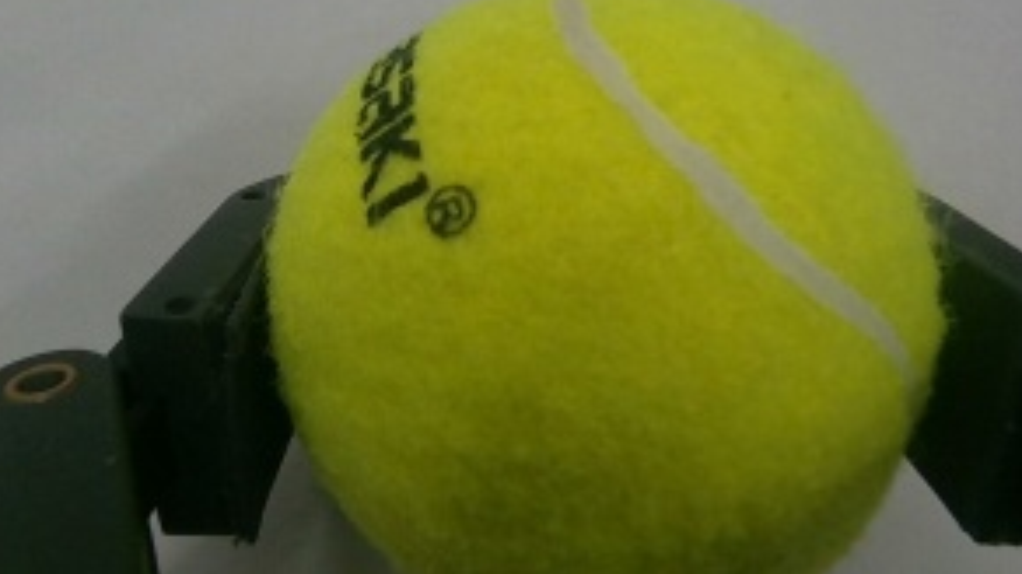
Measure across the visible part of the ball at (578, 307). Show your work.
Real size ≈ 4.9 cm
Edges: (274, 322), (934, 291)
Size in pixels = sqrt((934 - 274)^2 + (322 - 291)^2) = 661 px
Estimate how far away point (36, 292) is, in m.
0.11
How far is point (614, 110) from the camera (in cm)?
4.8
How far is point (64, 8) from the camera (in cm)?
12.3
